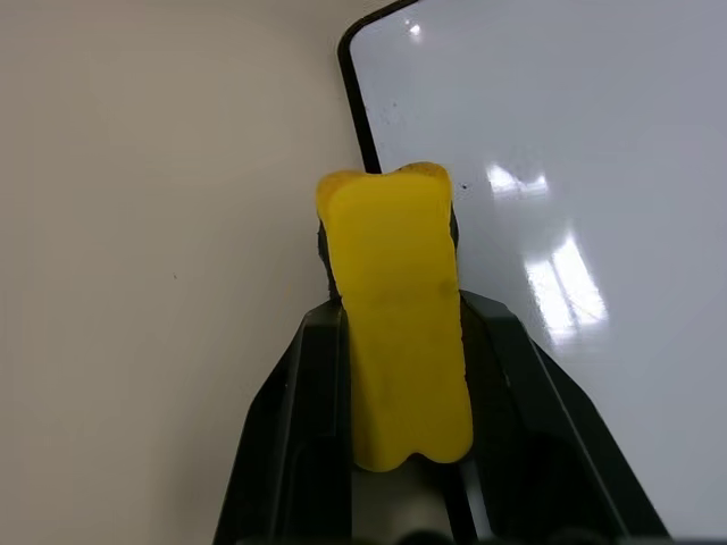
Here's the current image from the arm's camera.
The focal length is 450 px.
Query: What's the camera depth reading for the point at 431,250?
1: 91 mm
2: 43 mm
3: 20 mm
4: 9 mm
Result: 1
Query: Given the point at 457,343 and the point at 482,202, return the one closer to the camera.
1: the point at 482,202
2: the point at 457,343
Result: 2
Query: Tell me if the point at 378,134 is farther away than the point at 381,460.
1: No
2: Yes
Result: 2
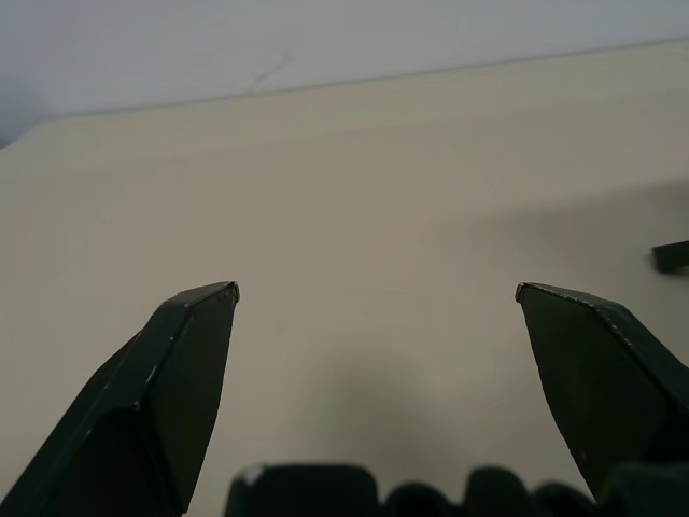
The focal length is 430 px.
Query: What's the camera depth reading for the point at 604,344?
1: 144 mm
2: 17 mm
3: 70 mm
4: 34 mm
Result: 3
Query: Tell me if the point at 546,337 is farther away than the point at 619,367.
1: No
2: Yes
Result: 2
